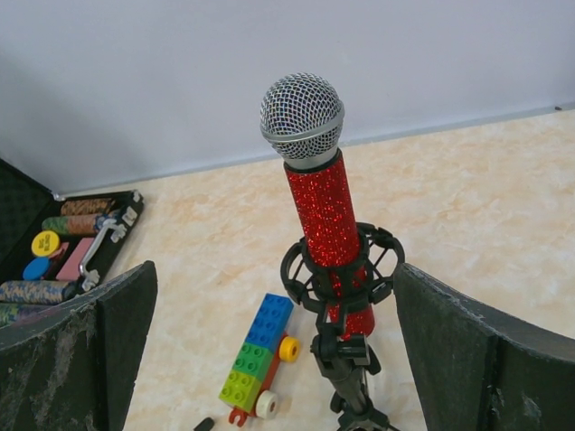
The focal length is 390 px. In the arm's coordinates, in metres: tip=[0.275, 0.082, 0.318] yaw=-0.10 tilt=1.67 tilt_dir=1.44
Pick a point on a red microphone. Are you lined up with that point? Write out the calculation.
Red microphone: at (302, 106)
Where the gripper would land if lowered straight down: below the image
Error right in the image ~ 0.016 m
Error up in the image ~ 0.108 m
Image right, in the arm's axes = (cos(yaw), sin(yaw)) = (cos(-0.10), sin(-0.10)) = (0.995, -0.100)
Image up, in the arm's axes = (-sin(yaw), cos(yaw)) = (0.100, 0.995)
Move = error right * image right + error up * image up = 0.016 * (0.995, -0.100) + 0.108 * (0.100, 0.995) = (0.027, 0.106) m
Target = tip + move = (0.275, 0.082) + (0.027, 0.106) = (0.302, 0.188) m
Distance to move = sqrt(0.027**2 + 0.106**2) = 0.109 m
Lined up (within 0.02 m)? 0.109 >= 0.02, so no
